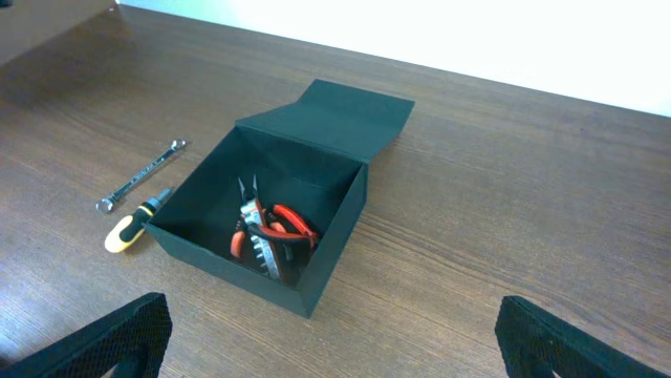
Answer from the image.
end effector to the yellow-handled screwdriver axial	0.301 meters
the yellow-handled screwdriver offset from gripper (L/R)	left 0.268 meters
